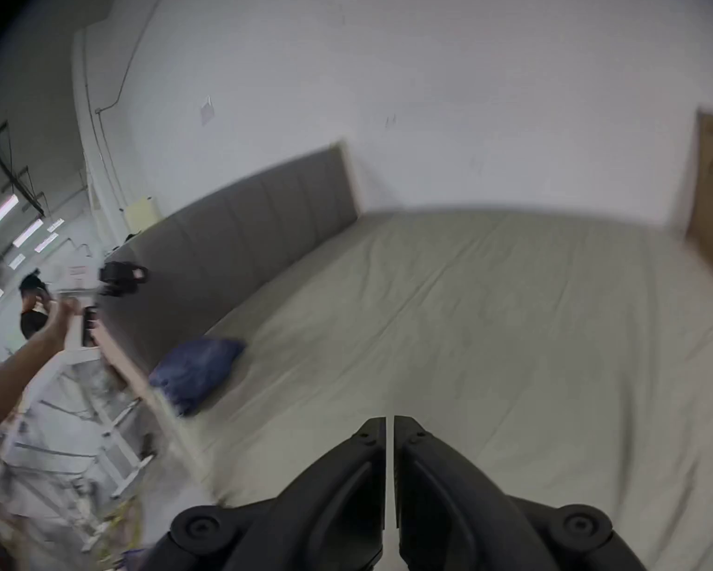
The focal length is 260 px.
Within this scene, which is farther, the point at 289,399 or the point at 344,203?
the point at 344,203

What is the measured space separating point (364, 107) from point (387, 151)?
0.227 meters

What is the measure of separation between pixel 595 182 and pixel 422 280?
760 millimetres

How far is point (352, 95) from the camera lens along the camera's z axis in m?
0.979

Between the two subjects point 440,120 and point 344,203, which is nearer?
point 440,120

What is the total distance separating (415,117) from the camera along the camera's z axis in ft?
2.945

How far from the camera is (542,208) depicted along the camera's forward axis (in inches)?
31.16

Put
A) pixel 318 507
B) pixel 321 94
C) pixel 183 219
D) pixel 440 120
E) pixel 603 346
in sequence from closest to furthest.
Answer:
pixel 318 507, pixel 603 346, pixel 183 219, pixel 440 120, pixel 321 94

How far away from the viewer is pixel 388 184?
1.132 meters

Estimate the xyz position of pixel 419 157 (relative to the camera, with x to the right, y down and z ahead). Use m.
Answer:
(0.242, -0.529, 0.985)

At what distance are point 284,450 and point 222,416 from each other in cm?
15.0

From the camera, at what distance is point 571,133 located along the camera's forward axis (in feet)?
1.946

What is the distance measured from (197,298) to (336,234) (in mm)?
611

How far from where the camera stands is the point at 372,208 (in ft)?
4.071

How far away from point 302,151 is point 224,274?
867 millimetres

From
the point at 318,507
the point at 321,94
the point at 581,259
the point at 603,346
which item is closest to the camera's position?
the point at 318,507

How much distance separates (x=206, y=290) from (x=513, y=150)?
110.3 centimetres

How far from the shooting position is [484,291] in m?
0.482

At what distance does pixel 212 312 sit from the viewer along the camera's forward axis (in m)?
0.725

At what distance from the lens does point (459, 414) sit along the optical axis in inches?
11.01

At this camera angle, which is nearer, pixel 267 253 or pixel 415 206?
pixel 267 253

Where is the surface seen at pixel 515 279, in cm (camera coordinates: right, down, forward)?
(33.1, -1.9, 48.7)

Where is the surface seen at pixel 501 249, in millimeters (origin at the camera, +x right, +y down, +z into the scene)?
(369, -99, 610)
